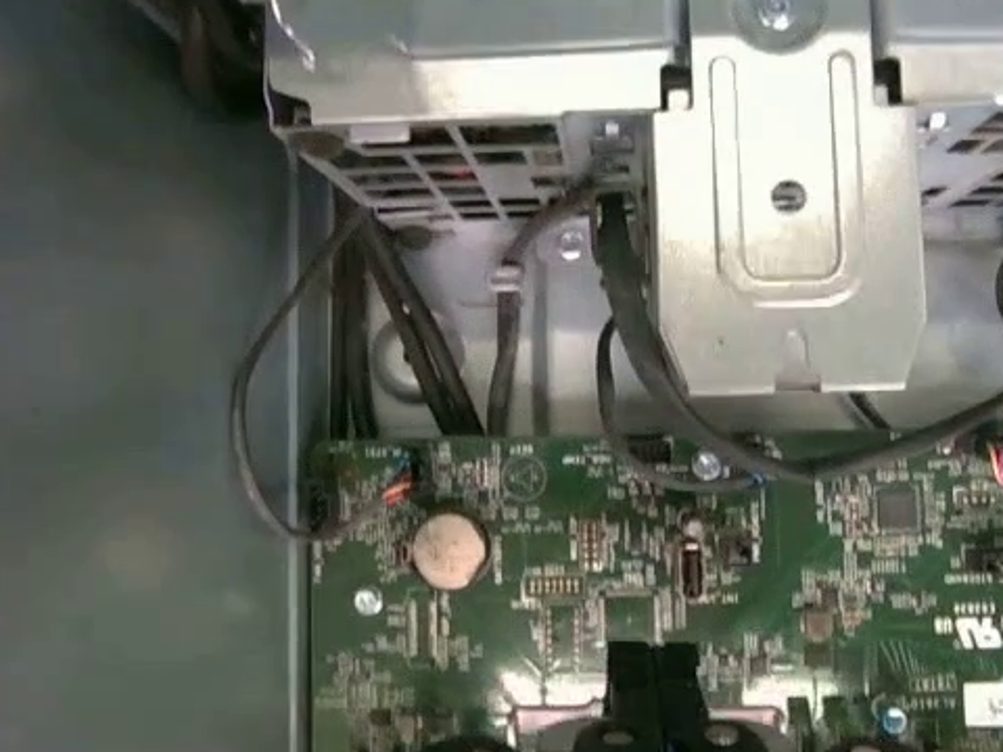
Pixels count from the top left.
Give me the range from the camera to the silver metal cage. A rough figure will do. 6 inches.
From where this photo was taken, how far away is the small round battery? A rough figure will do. It's about 9 inches away.
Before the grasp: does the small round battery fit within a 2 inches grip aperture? Yes.
